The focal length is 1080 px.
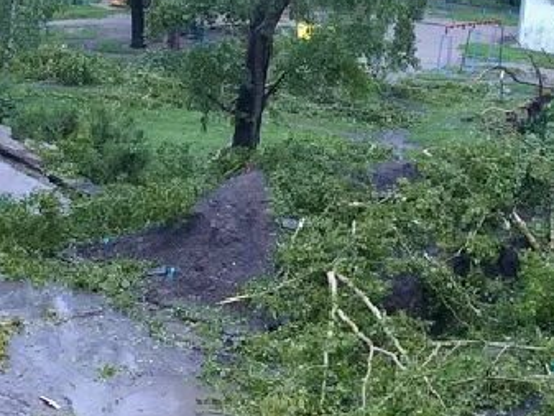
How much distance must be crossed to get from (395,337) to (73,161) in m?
11.1

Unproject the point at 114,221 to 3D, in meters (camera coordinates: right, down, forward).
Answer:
(-2.87, 0.22, 19.13)

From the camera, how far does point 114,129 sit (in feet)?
78.9

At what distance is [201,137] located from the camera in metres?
28.7

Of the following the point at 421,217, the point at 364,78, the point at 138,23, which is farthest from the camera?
the point at 138,23

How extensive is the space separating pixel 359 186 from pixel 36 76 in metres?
18.9

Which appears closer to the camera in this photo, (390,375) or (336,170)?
(390,375)

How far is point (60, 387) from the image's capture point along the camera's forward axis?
1427cm

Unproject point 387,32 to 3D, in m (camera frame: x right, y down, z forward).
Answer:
(2.13, -3.40, 20.75)

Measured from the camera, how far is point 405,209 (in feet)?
57.2

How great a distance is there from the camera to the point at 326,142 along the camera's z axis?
2185 centimetres

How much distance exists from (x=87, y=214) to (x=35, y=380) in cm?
517

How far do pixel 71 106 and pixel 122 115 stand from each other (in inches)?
68.8

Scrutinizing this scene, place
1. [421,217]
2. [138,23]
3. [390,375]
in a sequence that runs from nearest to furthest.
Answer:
[390,375], [421,217], [138,23]

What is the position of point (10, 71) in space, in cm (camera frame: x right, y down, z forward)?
(-850, -436, 3424)

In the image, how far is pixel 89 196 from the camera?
20188mm

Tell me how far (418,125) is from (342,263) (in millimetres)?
15190

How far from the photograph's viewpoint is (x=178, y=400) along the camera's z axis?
46.0 ft

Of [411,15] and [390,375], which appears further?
[411,15]

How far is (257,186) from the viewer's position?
18755 mm

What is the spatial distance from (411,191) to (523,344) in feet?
13.0

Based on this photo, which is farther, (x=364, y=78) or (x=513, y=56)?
(x=513, y=56)

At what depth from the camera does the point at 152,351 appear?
15.4m
